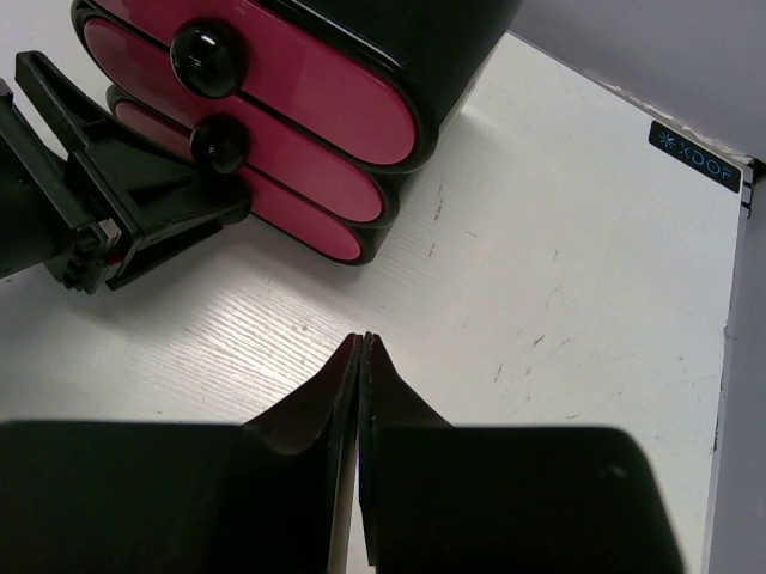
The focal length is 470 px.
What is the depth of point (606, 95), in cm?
47.5
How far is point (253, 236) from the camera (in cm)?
33.1
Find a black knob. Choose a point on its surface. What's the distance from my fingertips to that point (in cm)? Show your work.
Where the fingertips would meet: at (363, 346), depth ≈ 14.9 cm
Black knob: at (208, 53), depth ≈ 18.4 cm
Ahead = object depth - fingertip depth = 18.4 - 14.9 = 3.5 cm
Right of the fingertips ≈ -6.3 cm
Down from the fingertips ≈ -11.2 cm
Distance = √(ahead² + right² + down²) = √(3.5² + (-6.3)² + (-11.2)²) = 13.3 cm
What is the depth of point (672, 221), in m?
0.438
